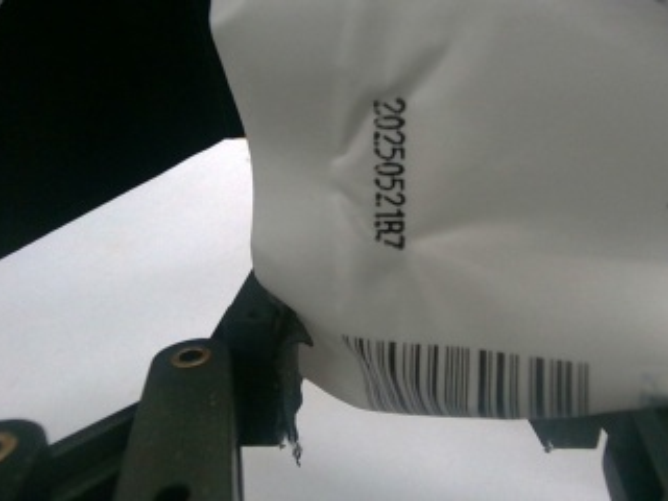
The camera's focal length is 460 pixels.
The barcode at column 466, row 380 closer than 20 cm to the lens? yes
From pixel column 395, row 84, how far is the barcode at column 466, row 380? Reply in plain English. The distance is about 4.5 cm.
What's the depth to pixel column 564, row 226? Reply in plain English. It's roughly 6.2 cm from the lens.
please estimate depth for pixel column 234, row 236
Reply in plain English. Depth: 36.9 cm.
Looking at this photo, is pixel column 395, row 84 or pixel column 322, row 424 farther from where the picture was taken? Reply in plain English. Farther: pixel column 322, row 424
